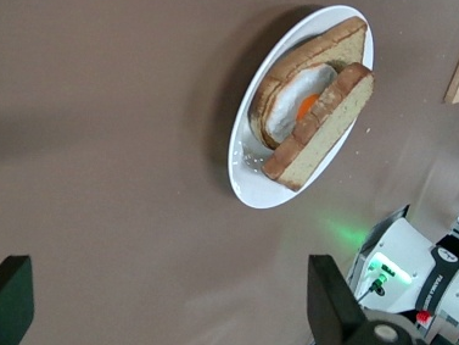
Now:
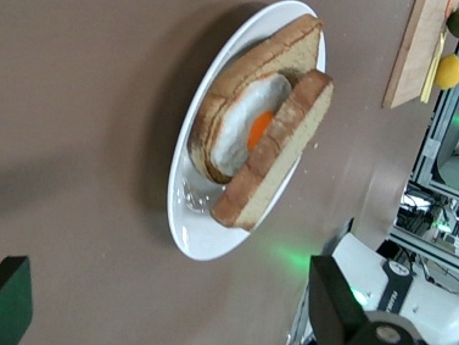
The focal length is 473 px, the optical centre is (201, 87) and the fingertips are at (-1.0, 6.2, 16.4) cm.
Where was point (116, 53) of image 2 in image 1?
[197, 42]
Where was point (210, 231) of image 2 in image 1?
[262, 186]
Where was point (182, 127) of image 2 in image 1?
[242, 101]
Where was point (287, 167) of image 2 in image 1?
[331, 142]
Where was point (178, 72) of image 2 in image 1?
[244, 59]
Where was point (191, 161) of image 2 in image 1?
[250, 129]
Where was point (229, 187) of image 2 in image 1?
[277, 150]
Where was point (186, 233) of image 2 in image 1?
[242, 184]
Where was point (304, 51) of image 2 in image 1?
[351, 47]
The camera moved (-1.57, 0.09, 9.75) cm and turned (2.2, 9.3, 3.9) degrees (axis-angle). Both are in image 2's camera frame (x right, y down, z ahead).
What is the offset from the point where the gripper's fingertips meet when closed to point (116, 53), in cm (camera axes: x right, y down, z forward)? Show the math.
Match in image 1: (197, 42)
Lens distortion: small
With the camera's turn undone = (197, 42) rotated by (-2.2, -9.3, -3.9) degrees = (117, 63)
Disparity in y = 63 - 53 = 10 px
Pixels from centre = 63 - 87 = -24 px
Depth = (focal length * move down - pixels from centre * move ahead) / disparity = (473 * 0.09 - (-24) * 9.75) / 10 = (42.57 - (-234)) / 10 = 276.57 / 10 = 27.7 cm
Right of the camera = (x - centre x) * depth / focal length = (116 - 201) * 27.7 / 473 = -5.0 cm
Down from the camera = (y - centre y) * depth / focal length = (53 - 87) * 27.7 / 473 = -2.0 cm
From the fingertips = (right, down, depth) - fingertips = (-5.0, -2.0, 27.7) - (-1.0, 6.2, 16.4) = (-4.0, -8.2, 11.3) cm
Between the fingers? no
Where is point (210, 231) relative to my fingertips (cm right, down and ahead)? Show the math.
Match in image 1: (262, 186)
Lens distortion: small
With the camera's turn undone = (262, 186) rotated by (-2.2, -9.3, -3.9) degrees = (192, 202)
Disparity in y = 202 - 231 = -29 px
Pixels from centre = 202 - 87 = 115 px
Depth = (focal length * move down - pixels from centre * move ahead) / disparity = (473 * 0.09 - 115 * 9.75) / (-29) = (42.57 - 1121.25) / (-29) = -1078.68 / (-29) = 37.2 cm
Right of the camera = (x - centre x) * depth / focal length = (210 - 201) * 37.2 / 473 = 0.7 cm
Down from the camera = (y - centre y) * depth / focal length = (231 - 87) * 37.2 / 473 = 11.3 cm
From the fingertips = (right, down, depth) - fingertips = (0.7, 11.3, 37.2) - (-1.0, 6.2, 16.4) = (1.7, 5.1, 20.8) cm
Between the fingers? no
